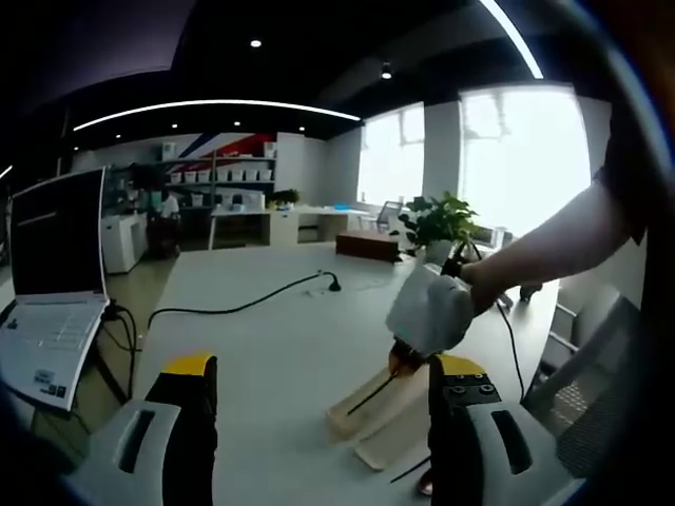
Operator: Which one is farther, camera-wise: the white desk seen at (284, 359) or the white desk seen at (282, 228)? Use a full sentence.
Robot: Measured from the camera, the farther of the white desk seen at (284, 359) and the white desk seen at (282, 228) is the white desk seen at (282, 228).
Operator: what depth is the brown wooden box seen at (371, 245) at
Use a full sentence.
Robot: The depth of the brown wooden box seen at (371, 245) is 1.041 m.
